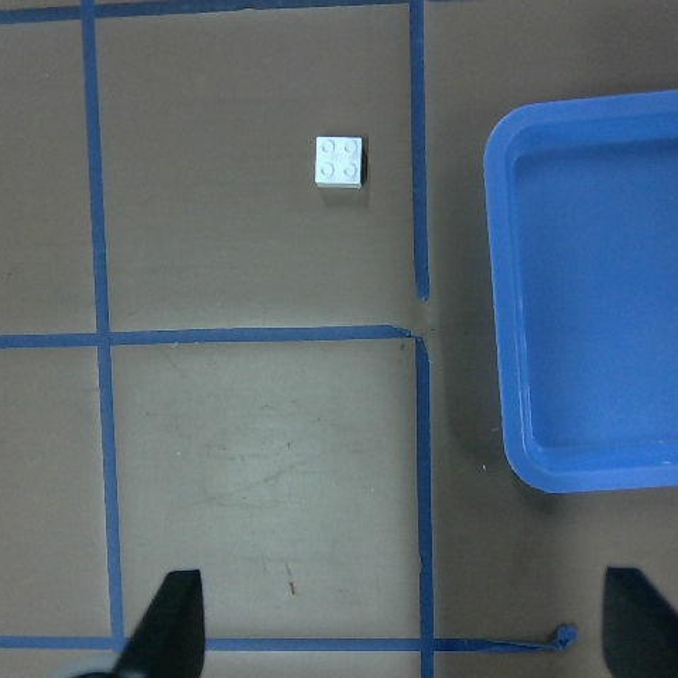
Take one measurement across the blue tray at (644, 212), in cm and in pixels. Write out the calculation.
Real span ≈ 26.3 cm
Edges: (642, 95), (668, 485)
Span in the image = √((668 - 642)² + (485 - 95)²) = 391 px
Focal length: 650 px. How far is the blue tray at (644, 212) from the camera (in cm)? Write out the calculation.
Distance from the camera = focal length × real span / span in the image = 650 × 26.3 / 391 = 43.7 cm
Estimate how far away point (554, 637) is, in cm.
49.6
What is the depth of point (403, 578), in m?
0.50
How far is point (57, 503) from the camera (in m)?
0.51
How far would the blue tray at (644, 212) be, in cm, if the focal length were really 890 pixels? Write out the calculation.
Distance from the camera = focal length × real span / span in the image = 890 × 26.3 / 391 = 59.9 cm
